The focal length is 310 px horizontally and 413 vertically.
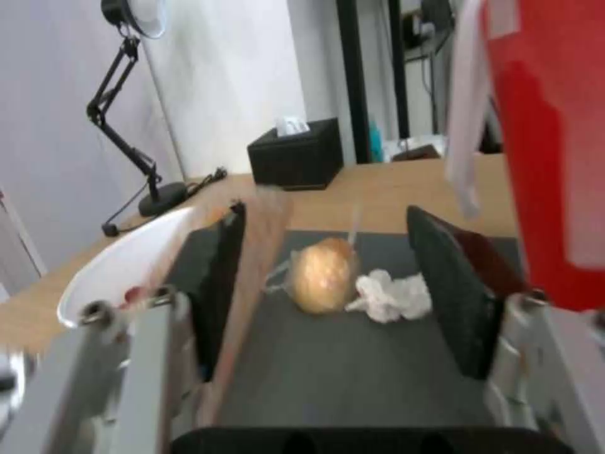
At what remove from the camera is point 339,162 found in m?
0.791

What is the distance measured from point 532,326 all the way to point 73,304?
47.8 centimetres

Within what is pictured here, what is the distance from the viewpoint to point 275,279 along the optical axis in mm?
466

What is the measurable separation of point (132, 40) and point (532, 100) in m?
0.924

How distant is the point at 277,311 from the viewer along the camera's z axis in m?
0.410

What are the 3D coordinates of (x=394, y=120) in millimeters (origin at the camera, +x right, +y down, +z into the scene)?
(423, -367, 1419)

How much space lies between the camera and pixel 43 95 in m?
0.959

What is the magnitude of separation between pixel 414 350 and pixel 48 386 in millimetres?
310

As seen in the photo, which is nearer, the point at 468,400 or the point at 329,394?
the point at 468,400

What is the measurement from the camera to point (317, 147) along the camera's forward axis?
0.704 metres

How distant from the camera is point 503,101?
162mm

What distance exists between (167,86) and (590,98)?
1126 millimetres

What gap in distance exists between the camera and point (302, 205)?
685 millimetres

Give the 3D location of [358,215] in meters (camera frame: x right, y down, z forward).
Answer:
(0.103, -0.015, 0.578)

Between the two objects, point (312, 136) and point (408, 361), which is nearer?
point (408, 361)

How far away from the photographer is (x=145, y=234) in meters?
0.503

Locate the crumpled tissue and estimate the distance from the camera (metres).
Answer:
[394,295], 0.344 metres

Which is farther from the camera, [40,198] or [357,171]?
[40,198]
